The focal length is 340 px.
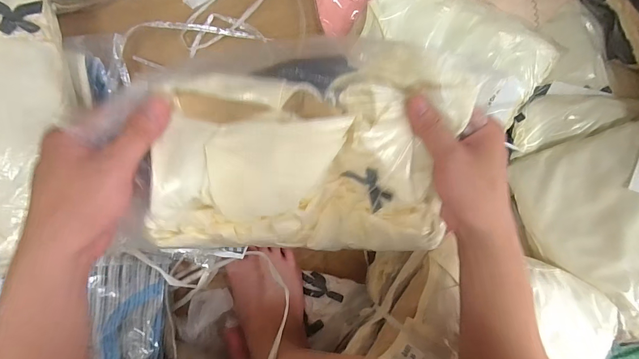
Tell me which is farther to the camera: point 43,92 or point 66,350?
point 43,92

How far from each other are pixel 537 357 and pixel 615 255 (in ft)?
0.772

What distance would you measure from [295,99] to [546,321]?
0.371 m

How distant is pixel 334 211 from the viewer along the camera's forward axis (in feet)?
1.068

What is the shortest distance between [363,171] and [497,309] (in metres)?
0.158

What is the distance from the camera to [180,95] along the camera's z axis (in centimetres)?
24.9

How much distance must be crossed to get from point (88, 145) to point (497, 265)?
12.28 inches

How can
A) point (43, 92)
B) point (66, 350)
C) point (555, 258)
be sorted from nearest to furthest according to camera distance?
point (66, 350) → point (43, 92) → point (555, 258)

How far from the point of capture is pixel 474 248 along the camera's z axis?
0.279 m

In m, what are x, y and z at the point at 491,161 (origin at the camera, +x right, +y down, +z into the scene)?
(0.132, -0.014, 0.259)

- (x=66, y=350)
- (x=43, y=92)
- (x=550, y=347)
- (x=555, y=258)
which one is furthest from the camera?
(x=555, y=258)

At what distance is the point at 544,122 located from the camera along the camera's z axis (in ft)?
1.561

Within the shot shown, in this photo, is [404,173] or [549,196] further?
[549,196]

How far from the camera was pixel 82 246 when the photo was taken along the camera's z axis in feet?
0.738

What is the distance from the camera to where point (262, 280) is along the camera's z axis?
1.434 feet

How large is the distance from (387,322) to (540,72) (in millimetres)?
384

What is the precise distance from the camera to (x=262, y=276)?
0.439 metres

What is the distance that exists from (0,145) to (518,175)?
59.8 centimetres

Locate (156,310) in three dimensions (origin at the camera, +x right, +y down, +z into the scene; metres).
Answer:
(-0.196, 0.156, 0.405)

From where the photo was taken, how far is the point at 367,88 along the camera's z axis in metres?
0.269

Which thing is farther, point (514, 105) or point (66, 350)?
point (514, 105)

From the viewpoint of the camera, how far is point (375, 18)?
45.0 cm

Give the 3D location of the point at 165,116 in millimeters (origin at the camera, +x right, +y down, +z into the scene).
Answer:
(-113, -46, 248)
